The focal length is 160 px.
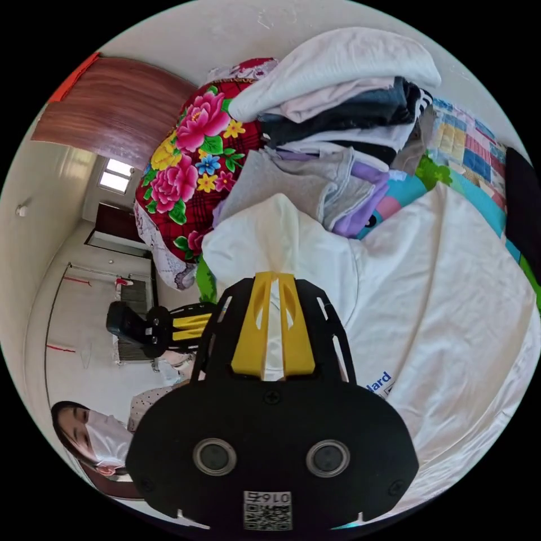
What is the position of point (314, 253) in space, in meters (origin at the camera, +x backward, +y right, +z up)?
(-0.231, 0.064, 0.032)

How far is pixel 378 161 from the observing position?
0.587 ft

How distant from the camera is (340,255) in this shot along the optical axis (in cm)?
22.0

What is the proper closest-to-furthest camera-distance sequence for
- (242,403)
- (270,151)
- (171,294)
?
(242,403) < (270,151) < (171,294)

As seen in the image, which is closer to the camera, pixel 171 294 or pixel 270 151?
pixel 270 151

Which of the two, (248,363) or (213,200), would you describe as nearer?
(248,363)

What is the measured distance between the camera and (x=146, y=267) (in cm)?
325.2

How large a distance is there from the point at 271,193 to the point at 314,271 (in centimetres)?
21.2

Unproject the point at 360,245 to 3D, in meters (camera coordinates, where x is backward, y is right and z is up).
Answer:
(-0.225, 0.139, 0.046)

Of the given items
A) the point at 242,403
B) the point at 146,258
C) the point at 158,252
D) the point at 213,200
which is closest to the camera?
the point at 242,403

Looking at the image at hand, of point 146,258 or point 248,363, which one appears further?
point 146,258

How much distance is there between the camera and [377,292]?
21.7 cm

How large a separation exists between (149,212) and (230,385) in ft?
2.573

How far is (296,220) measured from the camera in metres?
0.223

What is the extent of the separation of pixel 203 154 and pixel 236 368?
2.073 ft

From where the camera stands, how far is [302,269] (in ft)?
0.796

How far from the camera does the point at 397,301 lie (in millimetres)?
195

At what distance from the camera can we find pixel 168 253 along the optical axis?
1.716 feet

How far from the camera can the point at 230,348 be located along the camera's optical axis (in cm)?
6.6

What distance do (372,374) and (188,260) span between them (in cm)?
63.2

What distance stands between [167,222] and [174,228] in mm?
53

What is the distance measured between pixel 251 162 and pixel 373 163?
1.021 feet

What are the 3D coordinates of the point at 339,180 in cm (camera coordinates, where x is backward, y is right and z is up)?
(-22.2, 11.1, 15.7)
